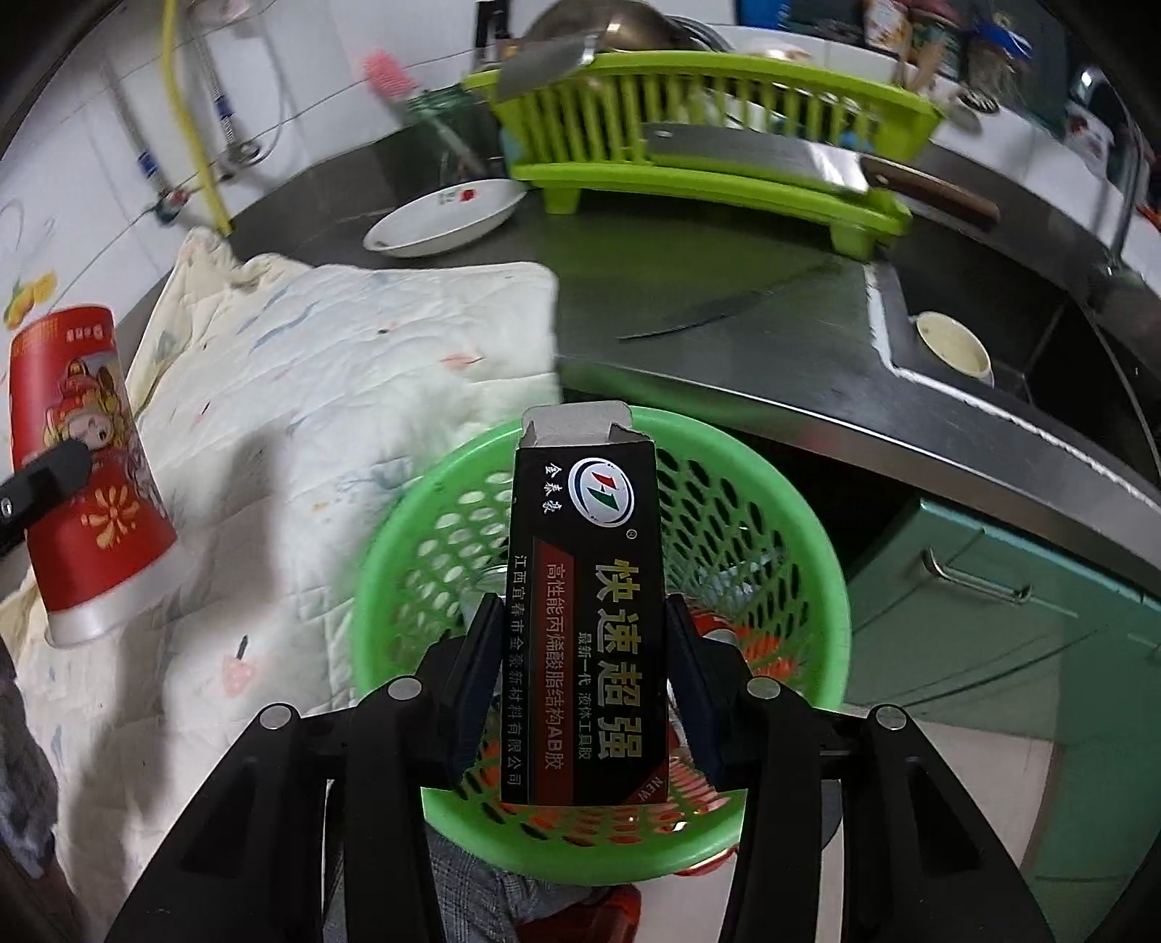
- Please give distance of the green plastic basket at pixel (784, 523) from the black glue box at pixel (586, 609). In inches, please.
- ~6.5 inches
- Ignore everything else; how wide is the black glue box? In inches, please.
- ~1.6 inches
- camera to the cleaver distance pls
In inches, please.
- ~10.3 inches
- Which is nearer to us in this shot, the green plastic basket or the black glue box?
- the black glue box
